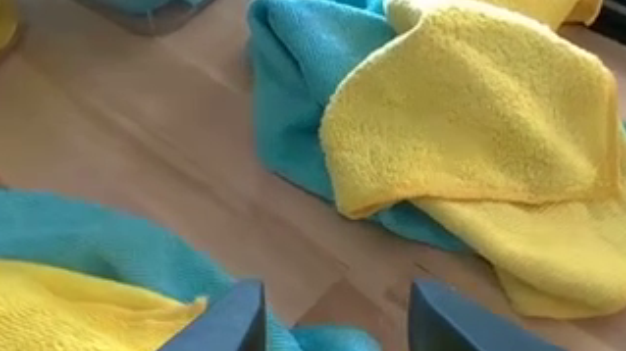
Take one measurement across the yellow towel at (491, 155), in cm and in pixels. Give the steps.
Physical span ~ 14.5 cm
Opposite edges: (339, 211), (617, 110)
Apparent span = sqrt((617 - 339)**2 + (211 - 110)**2) = 296 px
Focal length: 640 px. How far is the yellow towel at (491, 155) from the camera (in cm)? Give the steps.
Depth = focal length * physical span / apparent span = 640 * 14.5 / 296 = 31.4 cm
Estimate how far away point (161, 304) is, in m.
0.269
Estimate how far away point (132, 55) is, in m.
0.422
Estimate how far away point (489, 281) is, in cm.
30.9
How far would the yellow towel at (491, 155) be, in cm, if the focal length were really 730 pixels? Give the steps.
Depth = focal length * physical span / apparent span = 730 * 14.5 / 296 = 35.8 cm
